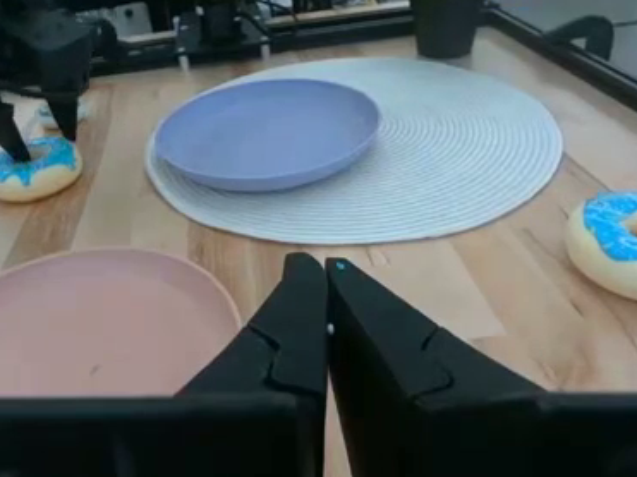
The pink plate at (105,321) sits 250 mm from the gripper's fingertips.
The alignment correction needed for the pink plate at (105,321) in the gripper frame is 107 mm left and 135 mm down.
